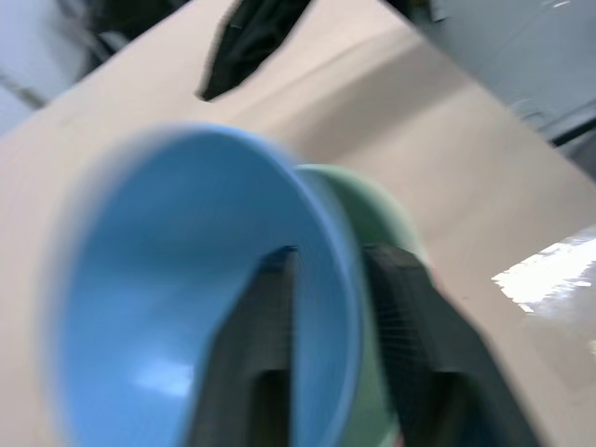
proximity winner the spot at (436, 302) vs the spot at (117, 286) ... spot at (436, 302)
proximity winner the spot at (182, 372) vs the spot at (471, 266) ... spot at (182, 372)
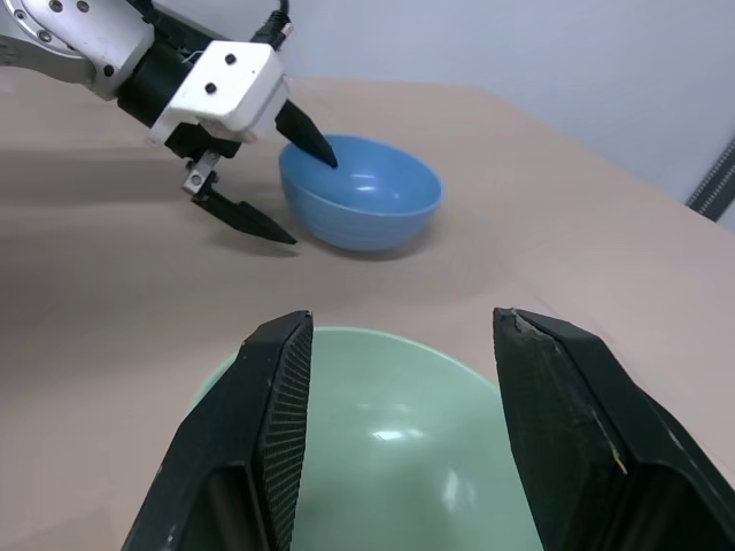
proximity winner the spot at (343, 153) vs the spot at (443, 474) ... spot at (443, 474)
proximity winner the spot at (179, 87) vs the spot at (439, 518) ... spot at (439, 518)
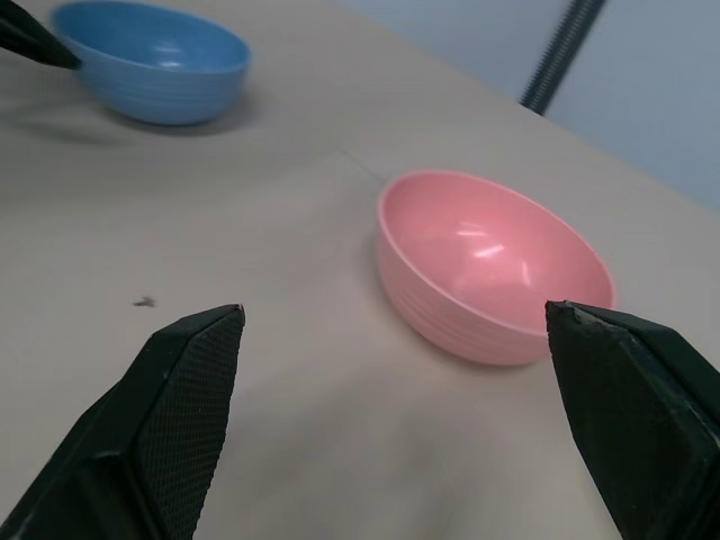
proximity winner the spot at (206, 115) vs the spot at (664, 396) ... spot at (664, 396)
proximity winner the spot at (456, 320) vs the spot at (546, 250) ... spot at (456, 320)
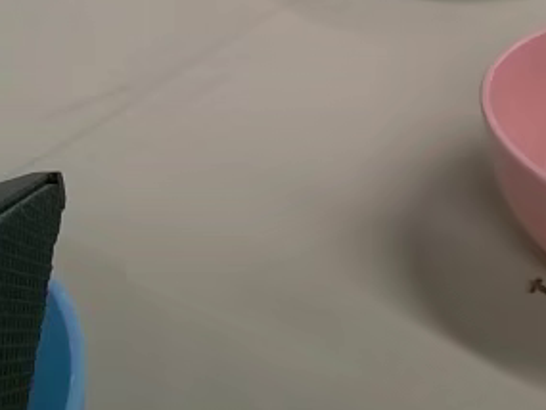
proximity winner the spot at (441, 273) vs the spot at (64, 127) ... spot at (441, 273)
